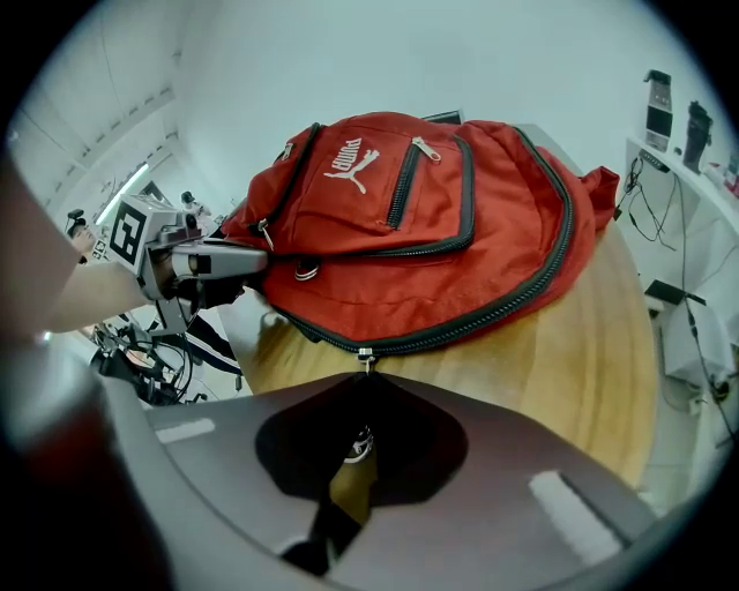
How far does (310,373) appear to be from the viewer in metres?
0.15

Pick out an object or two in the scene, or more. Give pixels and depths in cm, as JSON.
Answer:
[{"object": "bag", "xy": [439, 230], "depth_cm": 14.8}]

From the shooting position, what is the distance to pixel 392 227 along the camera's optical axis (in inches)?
6.19

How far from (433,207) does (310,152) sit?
0.578 feet

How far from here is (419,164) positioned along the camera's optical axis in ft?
0.55

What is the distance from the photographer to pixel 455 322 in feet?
0.38

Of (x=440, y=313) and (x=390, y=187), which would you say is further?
(x=390, y=187)

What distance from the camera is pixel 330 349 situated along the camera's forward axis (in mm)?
158

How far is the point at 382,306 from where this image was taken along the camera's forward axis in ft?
0.48

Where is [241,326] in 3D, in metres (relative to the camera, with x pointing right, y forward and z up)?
(-0.203, 0.236, -0.057)

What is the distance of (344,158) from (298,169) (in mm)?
67

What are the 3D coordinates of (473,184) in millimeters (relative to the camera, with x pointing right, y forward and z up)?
(117, 161, 119)

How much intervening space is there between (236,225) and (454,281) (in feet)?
0.96

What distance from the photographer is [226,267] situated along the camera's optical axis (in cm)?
14.9

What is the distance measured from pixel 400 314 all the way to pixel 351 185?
13.6 centimetres

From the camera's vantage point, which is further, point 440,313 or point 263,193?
point 263,193

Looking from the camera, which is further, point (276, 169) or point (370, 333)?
point (276, 169)

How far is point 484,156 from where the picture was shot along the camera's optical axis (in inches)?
6.46
